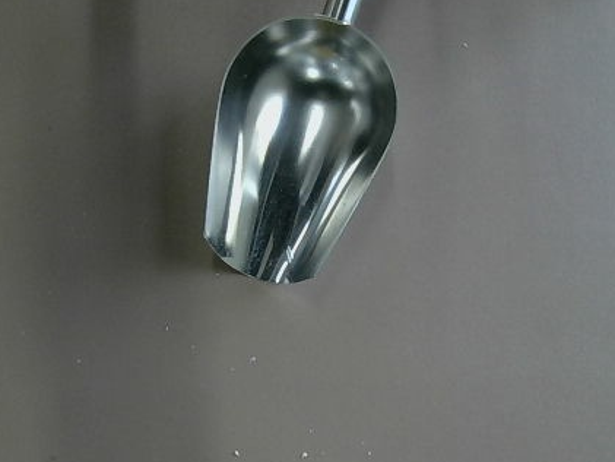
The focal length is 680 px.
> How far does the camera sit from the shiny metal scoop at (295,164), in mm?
383 mm.
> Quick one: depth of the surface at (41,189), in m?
0.405 m.
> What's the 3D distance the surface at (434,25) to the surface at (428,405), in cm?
22.8 cm.
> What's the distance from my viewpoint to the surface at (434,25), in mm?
416 mm.
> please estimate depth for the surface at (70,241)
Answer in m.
0.401 m.
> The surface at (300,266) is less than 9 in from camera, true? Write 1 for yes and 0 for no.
0
